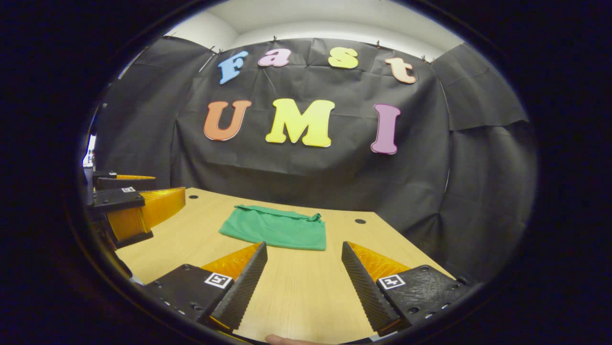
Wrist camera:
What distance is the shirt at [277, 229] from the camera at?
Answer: Looks like 50.1 cm.
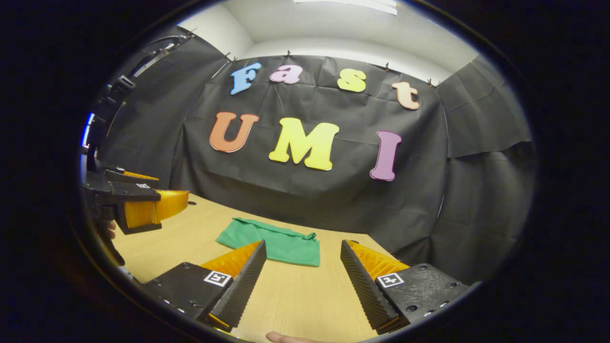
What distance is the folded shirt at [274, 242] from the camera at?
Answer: Looks like 51.6 cm.
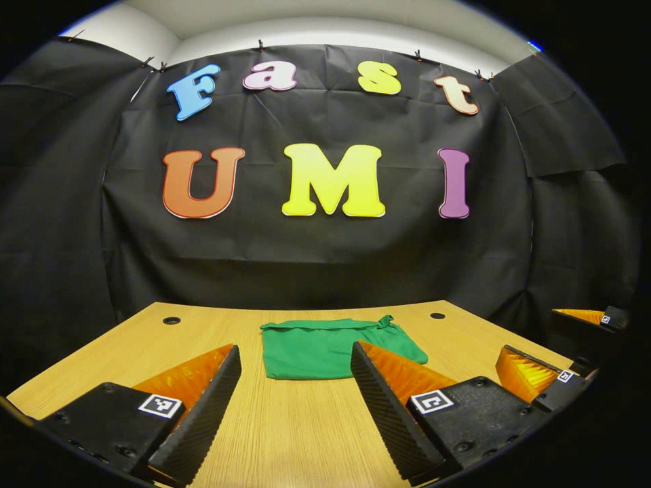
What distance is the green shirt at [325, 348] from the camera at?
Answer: Looks like 42.5 cm.
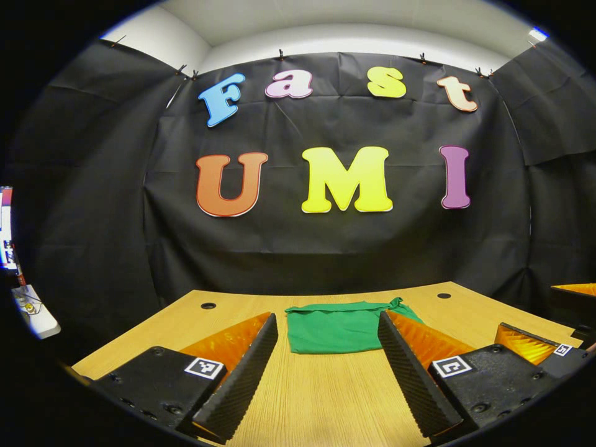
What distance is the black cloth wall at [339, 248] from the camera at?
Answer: Looks like 68.5 cm.
